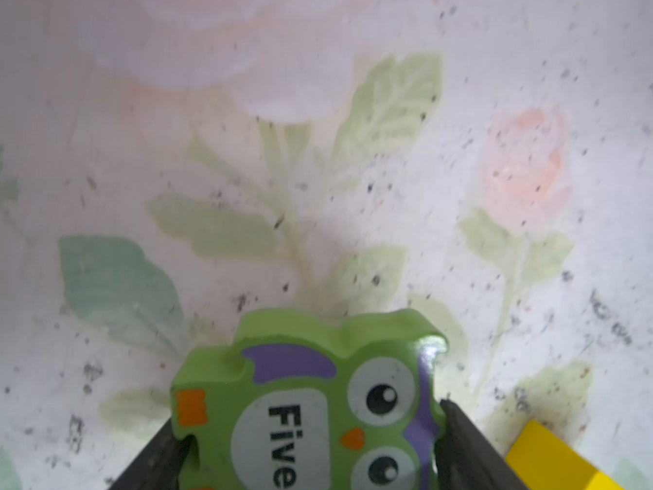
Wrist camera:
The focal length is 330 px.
Depth order question: does the green owl block at pixel 298,362 come after the yellow cube at pixel 577,478 going away from the camera?
a: No
b: Yes
=> a
Please verify whether the lens is less than 2 in from the spot at pixel 232,62.
a: Yes
b: No
=> b
distance from the yellow cube at pixel 577,478 to the green owl block at pixel 298,362?
a: 4.8 in
b: 9.1 in
c: 17.4 in
=> a
Quick one: depth of the spot at pixel 287,84?
a: 2.4 in
b: 4.6 in
=> b
Now determine: the spot at pixel 565,117 or the spot at pixel 622,456, which is farther from the camera?
a: the spot at pixel 565,117
b: the spot at pixel 622,456
=> b
